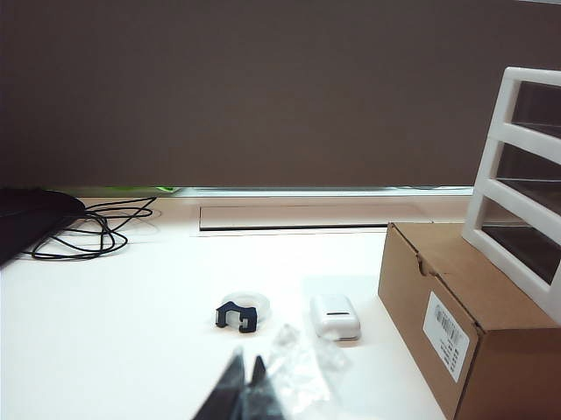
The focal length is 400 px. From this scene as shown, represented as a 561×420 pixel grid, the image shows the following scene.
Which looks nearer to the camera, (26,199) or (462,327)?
(462,327)

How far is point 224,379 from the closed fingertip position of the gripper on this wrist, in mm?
259

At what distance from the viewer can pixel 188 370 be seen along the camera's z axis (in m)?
0.34

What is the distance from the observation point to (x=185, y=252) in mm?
520

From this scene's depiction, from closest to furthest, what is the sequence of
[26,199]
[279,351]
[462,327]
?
[462,327], [279,351], [26,199]

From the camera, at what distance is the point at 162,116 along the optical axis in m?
0.62

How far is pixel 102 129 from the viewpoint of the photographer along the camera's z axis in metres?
0.62

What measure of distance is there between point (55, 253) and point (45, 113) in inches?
9.37

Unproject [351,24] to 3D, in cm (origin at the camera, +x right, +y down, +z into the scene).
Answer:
(9.7, -28.2, 60.5)

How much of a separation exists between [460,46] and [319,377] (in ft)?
1.86

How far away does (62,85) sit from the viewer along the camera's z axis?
0.59 meters

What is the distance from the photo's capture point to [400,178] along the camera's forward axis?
0.73 metres

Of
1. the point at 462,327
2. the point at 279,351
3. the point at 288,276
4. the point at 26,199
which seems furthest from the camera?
the point at 26,199

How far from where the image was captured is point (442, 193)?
793 millimetres

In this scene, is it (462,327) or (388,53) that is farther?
(388,53)

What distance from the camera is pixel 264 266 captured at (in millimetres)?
498

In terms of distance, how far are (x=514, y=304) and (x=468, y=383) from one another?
2.66 inches

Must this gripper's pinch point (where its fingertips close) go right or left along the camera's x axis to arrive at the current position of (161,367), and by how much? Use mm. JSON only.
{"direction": "left", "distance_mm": 98}

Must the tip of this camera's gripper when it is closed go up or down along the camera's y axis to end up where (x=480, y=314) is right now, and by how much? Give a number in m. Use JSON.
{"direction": "down", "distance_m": 0.035}

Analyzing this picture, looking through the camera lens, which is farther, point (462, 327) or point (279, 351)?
point (279, 351)

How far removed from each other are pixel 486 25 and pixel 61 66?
649mm

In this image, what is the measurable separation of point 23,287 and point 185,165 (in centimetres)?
30.5

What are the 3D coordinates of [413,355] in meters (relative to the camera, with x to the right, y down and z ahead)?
(0.114, 0.132, 0.365)

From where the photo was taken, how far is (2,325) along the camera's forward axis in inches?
14.70

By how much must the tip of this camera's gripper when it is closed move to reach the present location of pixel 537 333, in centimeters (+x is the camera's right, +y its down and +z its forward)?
(18.2, 4.7, 18.1)

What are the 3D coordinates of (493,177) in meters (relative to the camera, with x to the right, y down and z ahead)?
(0.186, -0.031, 0.363)

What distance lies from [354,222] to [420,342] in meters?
0.30
